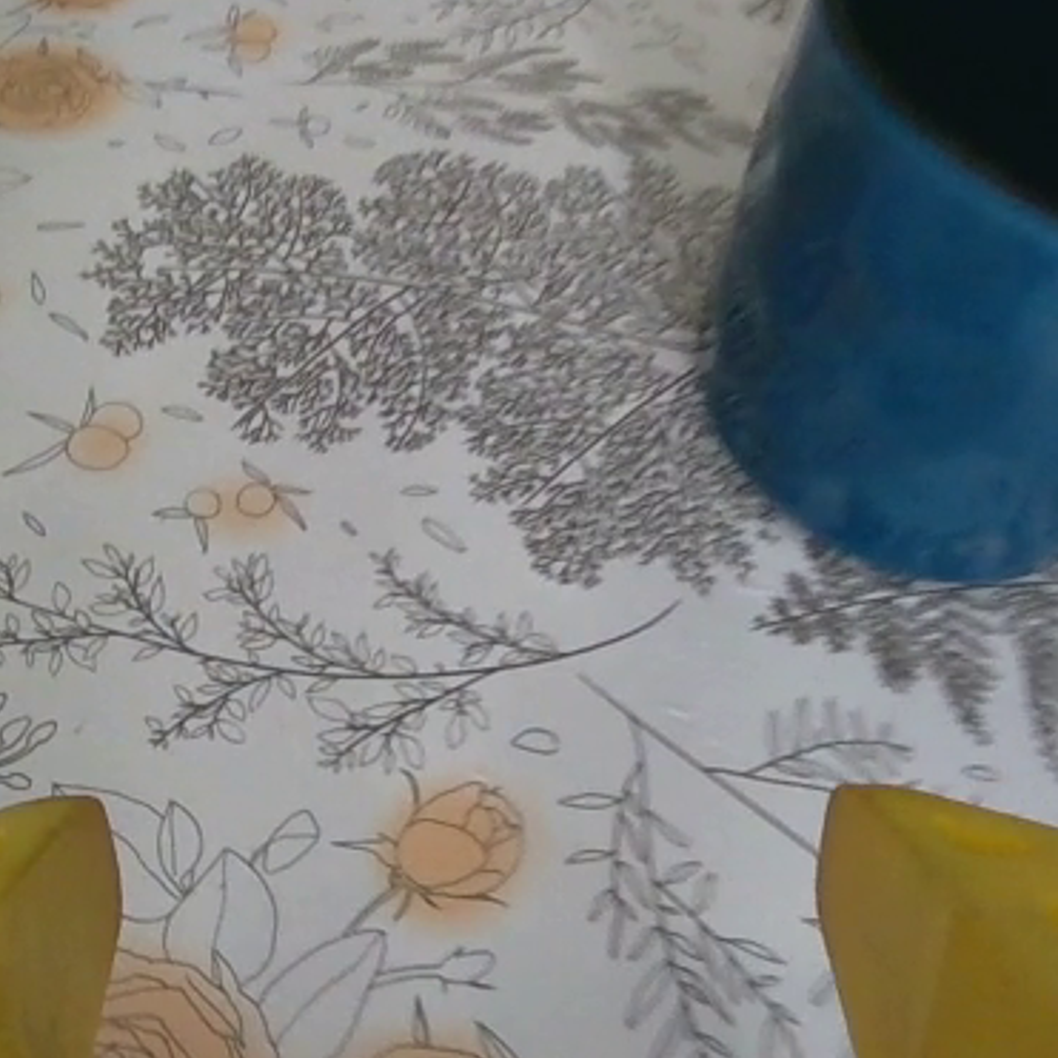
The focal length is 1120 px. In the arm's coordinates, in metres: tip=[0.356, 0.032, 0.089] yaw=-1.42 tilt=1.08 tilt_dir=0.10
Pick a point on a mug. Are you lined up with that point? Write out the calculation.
Mug: pixel (1048, 232)
Spot straight below the gripper: (423, 1003)
Error right in the image ≈ 0.066 m
Error up in the image ≈ 0.065 m
Image right, in the arm's axes = (cos(yaw), sin(yaw)) = (cos(-1.42), sin(-1.42)) = (0.150, -0.989)
Image up, in the arm's axes = (-sin(yaw), cos(yaw)) = (0.989, 0.150)
Move = error right × image right + error up × image up = 0.066 × (0.150, -0.989) + 0.065 × (0.989, 0.150) = (0.074, -0.056) m
Goal = tip + move = (0.356, 0.032) + (0.074, -0.056) = (0.430, -0.024) m
Length of the move = √(0.074² + (-0.056)²) = 0.093 m
Lined up (within 0.02 m)? 0.093 ≥ 0.02, so no
